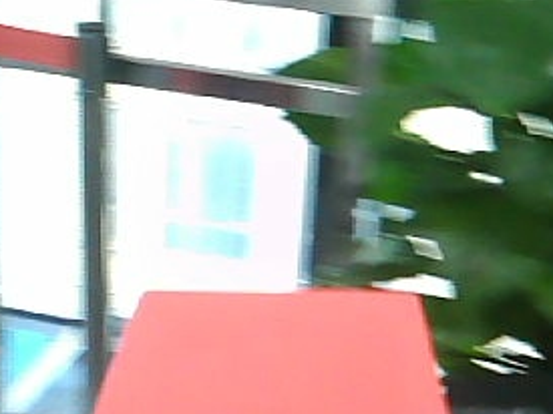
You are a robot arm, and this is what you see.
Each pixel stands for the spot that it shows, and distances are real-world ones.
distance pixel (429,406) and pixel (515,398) 107.0 centimeters
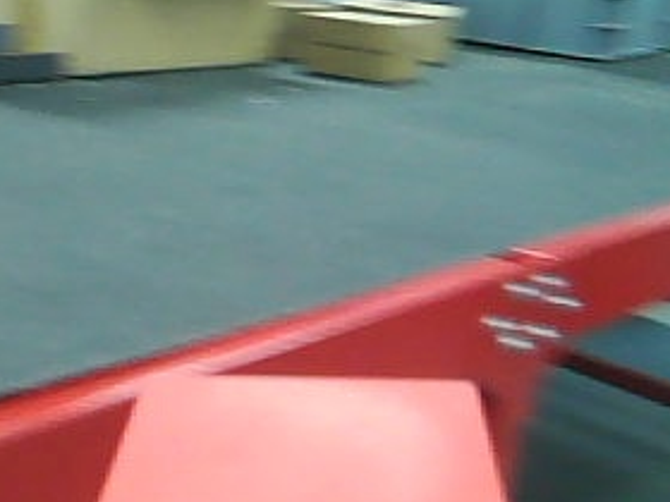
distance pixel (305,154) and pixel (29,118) 29.8 centimeters
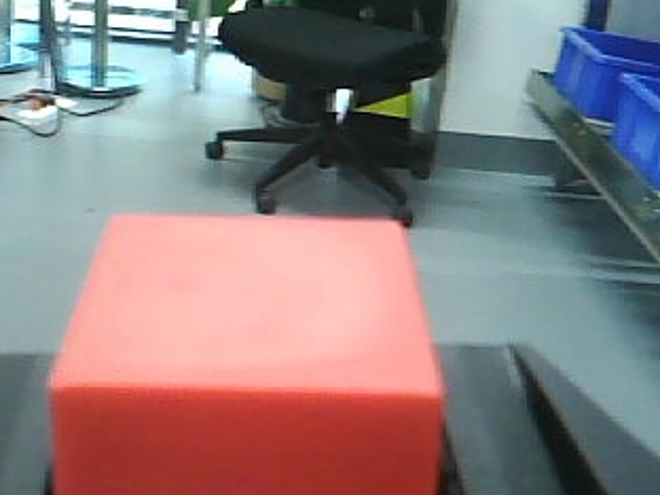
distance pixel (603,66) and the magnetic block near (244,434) 249.2 centimeters
